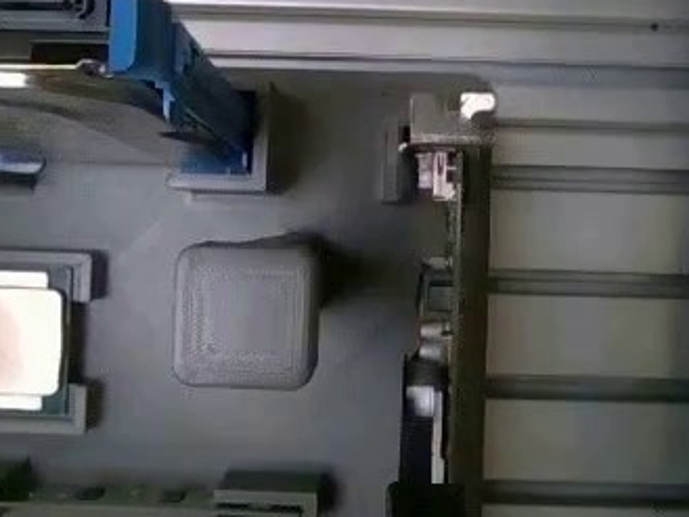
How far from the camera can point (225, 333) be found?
0.552ft

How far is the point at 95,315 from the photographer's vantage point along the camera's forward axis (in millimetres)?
310

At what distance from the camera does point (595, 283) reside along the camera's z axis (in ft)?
1.02

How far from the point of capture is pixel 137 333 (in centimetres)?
31.0

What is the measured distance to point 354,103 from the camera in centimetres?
30.6

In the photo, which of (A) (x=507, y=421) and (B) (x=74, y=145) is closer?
(B) (x=74, y=145)

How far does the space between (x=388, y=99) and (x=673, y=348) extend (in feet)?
0.47

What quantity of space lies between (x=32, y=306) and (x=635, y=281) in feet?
0.73

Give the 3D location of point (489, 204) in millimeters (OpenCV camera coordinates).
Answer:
(55, -21, 311)

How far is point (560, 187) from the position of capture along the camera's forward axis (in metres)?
0.31

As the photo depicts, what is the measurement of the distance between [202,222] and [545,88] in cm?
14.0

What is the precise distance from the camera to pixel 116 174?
1.014ft

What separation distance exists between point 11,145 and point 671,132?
0.778ft

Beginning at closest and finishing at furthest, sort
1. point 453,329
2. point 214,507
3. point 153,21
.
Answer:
point 153,21 → point 453,329 → point 214,507

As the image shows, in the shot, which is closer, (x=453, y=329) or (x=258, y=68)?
(x=453, y=329)

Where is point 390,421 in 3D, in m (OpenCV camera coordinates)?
(0.017, 0.060, 0.310)

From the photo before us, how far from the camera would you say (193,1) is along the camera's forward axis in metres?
0.31

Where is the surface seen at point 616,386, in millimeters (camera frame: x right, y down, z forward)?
(103, 48, 313)

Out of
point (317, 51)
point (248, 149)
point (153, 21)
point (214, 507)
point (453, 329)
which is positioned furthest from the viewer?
point (317, 51)

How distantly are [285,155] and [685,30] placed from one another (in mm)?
160

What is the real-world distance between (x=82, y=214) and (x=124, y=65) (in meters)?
0.17

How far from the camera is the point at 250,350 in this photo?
16.8 centimetres

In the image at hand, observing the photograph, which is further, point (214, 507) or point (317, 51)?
point (317, 51)
